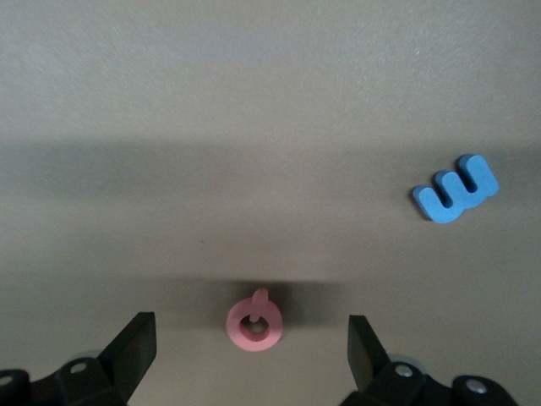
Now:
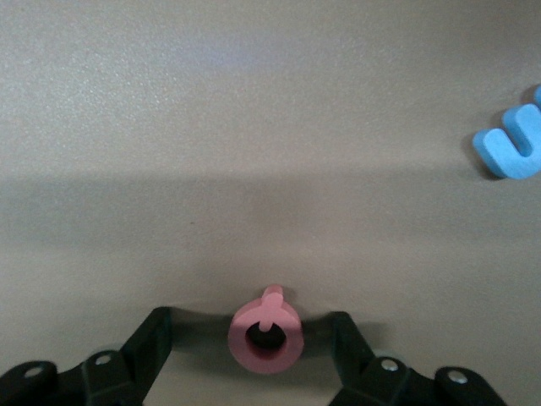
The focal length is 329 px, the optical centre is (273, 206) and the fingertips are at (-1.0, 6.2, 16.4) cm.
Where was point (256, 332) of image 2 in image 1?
[247, 322]
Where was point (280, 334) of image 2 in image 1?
[265, 324]
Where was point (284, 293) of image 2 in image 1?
[269, 293]
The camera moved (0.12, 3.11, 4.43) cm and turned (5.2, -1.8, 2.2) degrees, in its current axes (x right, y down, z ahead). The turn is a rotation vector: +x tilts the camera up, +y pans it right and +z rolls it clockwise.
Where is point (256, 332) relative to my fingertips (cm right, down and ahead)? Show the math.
In image 1: (247, 322)
Lens distortion: small
Corrected for the turn = (247, 322) rotated by (-5.2, 1.8, -2.2) degrees = (262, 357)
Parallax in y = 357 - 332 = 25 px
Pixels from centre = 357 - 206 = 151 px
Depth = (focal length * move down - pixels from centre * move ahead) / parallax = (329 * 3.11 - 151 * 4.43) / 25 = (1023.19 - 668.93) / 25 = 354.26 / 25 = 14.2 cm
Right of the camera = (x - centre x) * depth / focal length = (256 - 273) * 14.2 / 329 = -0.7 cm
Down from the camera = (y - centre y) * depth / focal length = (332 - 206) * 14.2 / 329 = 5.4 cm
Offset = (right, down, depth) - fingertips = (-0.7, 5.4, 14.2) - (-1.0, 6.2, 16.4) = (0.3, -0.8, -2.2) cm
Between the fingers? maybe
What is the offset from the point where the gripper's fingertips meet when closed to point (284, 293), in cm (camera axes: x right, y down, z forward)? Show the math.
In image 1: (269, 293)
Lens distortion: small
Corrected for the turn = (269, 293) rotated by (-5.2, 1.8, -2.2) degrees = (283, 326)
Parallax in y = 326 - 293 = 33 px
Pixels from centre = 326 - 206 = 120 px
Depth = (focal length * move down - pixels from centre * move ahead) / parallax = (329 * 3.11 - 120 * 4.43) / 33 = (1023.19 - 531.6) / 33 = 491.59 / 33 = 14.9 cm
Right of the camera = (x - centre x) * depth / focal length = (284 - 273) * 14.9 / 329 = 0.5 cm
Down from the camera = (y - centre y) * depth / focal length = (293 - 206) * 14.9 / 329 = 3.9 cm
Offset = (right, down, depth) - fingertips = (0.5, 3.9, 14.9) - (-1.0, 6.2, 16.4) = (1.5, -2.3, -1.5) cm
Between the fingers? no
